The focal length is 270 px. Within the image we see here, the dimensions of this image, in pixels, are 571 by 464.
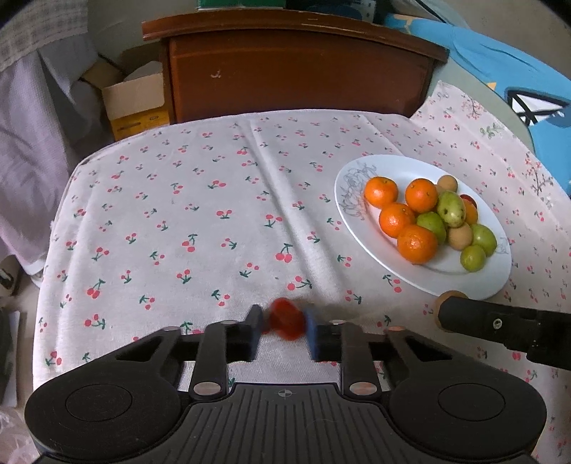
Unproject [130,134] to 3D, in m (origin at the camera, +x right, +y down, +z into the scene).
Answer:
(-0.309, -0.223, 0.430)

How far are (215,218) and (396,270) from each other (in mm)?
152

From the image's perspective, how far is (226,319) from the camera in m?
0.163

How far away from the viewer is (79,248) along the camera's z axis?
184 mm

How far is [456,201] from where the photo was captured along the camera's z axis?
191mm

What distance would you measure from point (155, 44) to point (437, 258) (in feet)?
2.556

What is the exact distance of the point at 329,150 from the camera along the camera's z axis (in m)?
0.309

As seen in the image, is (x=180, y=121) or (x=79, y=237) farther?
(x=180, y=121)

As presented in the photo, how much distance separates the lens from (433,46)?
30.0 cm

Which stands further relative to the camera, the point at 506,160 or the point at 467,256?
the point at 506,160

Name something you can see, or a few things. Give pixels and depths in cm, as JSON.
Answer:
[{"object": "cherry-print tablecloth", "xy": [200, 221], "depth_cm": 21.7}, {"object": "dark wooden cabinet", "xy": [297, 72], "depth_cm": 32.4}]

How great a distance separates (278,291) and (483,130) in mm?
400

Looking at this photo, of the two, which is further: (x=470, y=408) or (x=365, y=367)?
(x=365, y=367)

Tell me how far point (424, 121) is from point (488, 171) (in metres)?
0.153

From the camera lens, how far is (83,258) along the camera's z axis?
178 millimetres

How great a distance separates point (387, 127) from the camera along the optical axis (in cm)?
37.6

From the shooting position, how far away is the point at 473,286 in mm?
177

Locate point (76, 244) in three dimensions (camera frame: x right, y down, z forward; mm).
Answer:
(-190, -2, 187)
